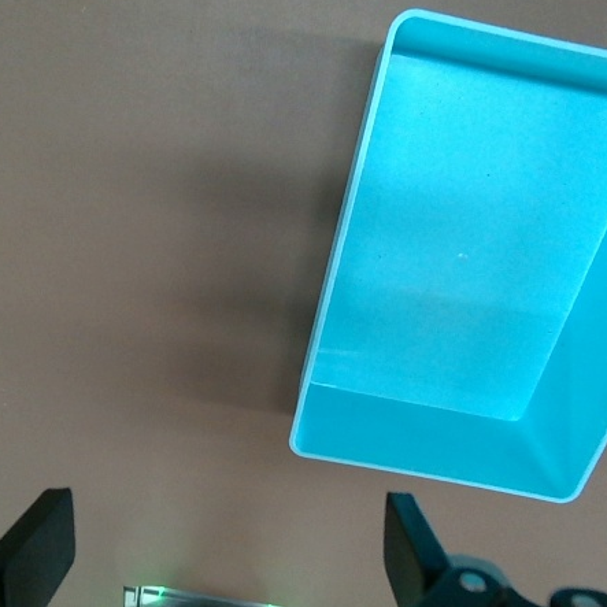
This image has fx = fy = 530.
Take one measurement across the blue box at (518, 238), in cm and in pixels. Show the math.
Real size ≈ 32.5 cm
Edge pixels: (468, 483), (560, 42)
Size in the image = √((560 − 468)² + (483 − 42)²) = 450 px
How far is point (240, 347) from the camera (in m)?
0.507
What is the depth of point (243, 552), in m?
0.611
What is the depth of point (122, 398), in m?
0.535
